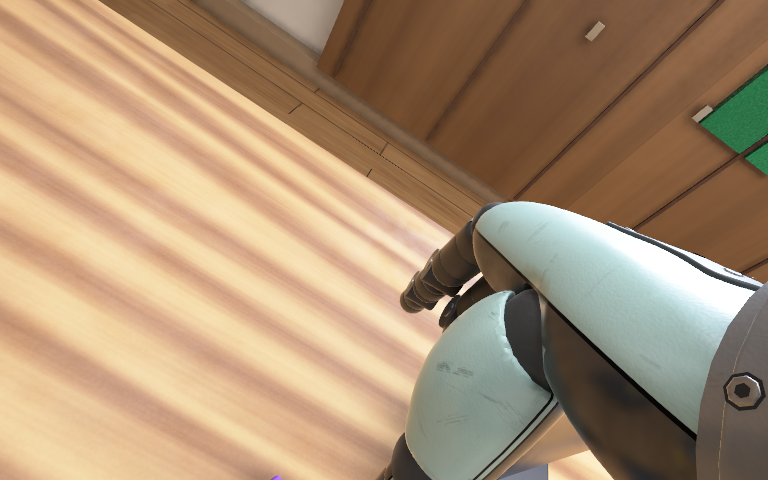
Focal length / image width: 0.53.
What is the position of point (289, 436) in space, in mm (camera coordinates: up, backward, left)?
(-125, -267, 60)

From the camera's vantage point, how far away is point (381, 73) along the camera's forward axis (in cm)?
180.0

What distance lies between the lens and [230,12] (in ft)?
6.120

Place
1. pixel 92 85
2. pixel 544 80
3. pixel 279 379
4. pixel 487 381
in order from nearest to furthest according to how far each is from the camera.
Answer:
pixel 487 381 → pixel 279 379 → pixel 92 85 → pixel 544 80

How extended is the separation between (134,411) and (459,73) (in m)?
1.724

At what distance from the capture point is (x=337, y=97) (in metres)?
1.970

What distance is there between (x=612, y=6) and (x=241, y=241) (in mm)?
1624

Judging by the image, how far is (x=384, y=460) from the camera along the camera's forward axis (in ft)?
0.943

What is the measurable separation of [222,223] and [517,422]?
0.999 feet

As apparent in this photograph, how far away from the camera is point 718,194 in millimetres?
1713

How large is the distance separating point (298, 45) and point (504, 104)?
0.958 meters

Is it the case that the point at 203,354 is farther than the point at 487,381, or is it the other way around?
the point at 203,354

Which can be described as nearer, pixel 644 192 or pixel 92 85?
pixel 92 85

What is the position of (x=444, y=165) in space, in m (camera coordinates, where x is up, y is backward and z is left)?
(0.360, -2.029, -0.292)

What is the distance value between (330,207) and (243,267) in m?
0.117

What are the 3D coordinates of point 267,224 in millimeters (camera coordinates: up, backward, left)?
(13, -362, 100)

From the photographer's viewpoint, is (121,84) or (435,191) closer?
(121,84)

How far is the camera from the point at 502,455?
0.089 m

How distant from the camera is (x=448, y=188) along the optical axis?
1.984 metres

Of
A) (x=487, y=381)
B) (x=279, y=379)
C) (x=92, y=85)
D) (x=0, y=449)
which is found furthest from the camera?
(x=92, y=85)

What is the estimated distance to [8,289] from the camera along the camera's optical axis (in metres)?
0.242

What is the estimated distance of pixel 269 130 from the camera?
1.438ft

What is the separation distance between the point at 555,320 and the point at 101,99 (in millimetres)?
412
